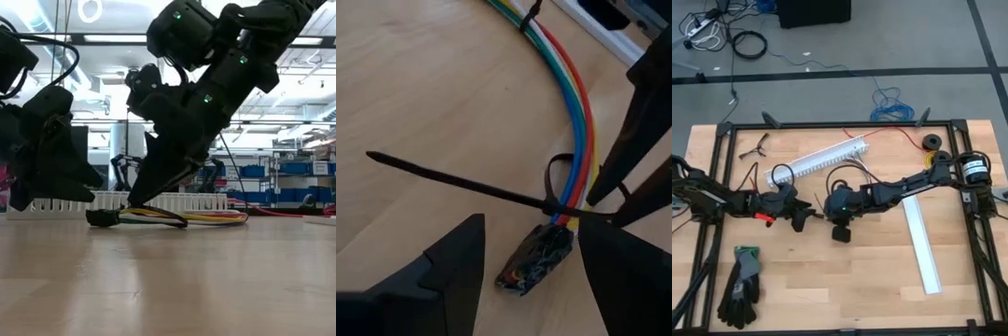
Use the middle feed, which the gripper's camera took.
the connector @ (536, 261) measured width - 1.9 centimetres
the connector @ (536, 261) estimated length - 4.2 centimetres
